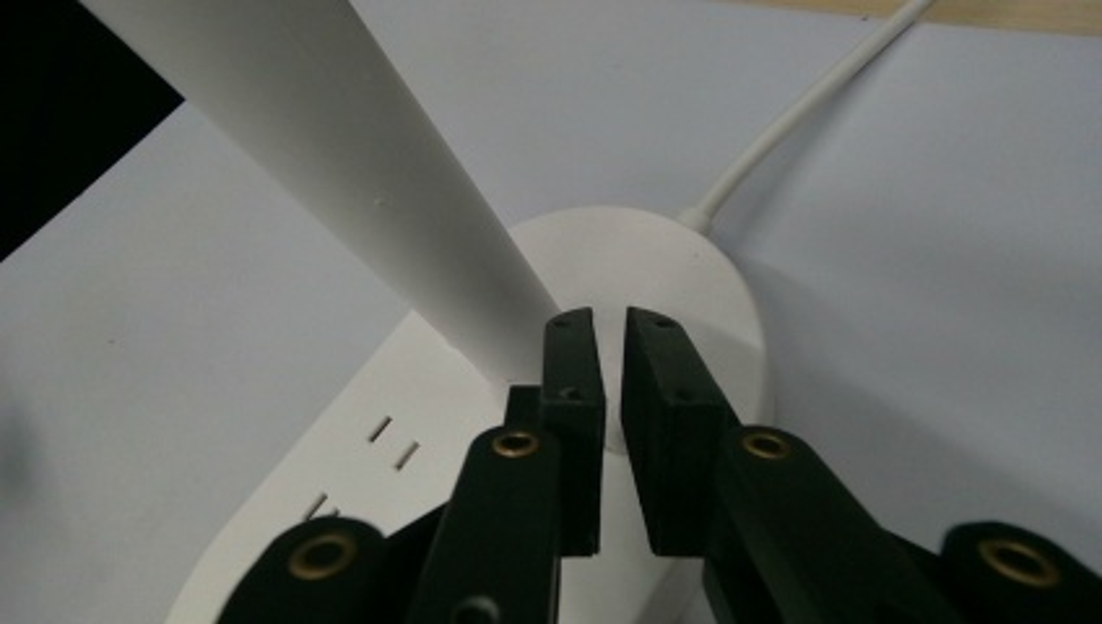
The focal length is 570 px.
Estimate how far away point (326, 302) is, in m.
0.23
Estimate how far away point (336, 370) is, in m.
0.21
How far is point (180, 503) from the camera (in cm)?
20.2
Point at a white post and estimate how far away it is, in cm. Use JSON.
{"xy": [276, 63], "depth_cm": 6.1}
